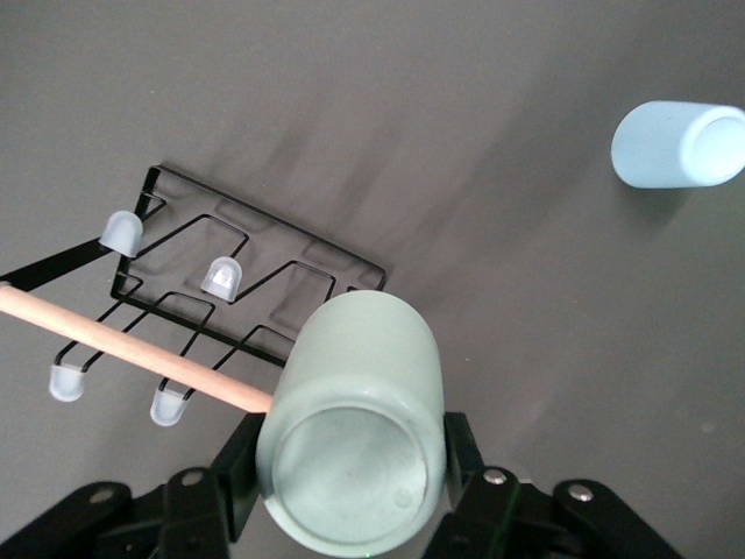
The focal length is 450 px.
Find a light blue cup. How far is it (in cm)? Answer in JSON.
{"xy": [678, 144], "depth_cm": 33.5}
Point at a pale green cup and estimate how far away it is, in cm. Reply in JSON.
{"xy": [361, 402], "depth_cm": 12.4}
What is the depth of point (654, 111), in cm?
37.6
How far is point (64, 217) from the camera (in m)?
0.400
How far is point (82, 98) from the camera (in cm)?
37.3
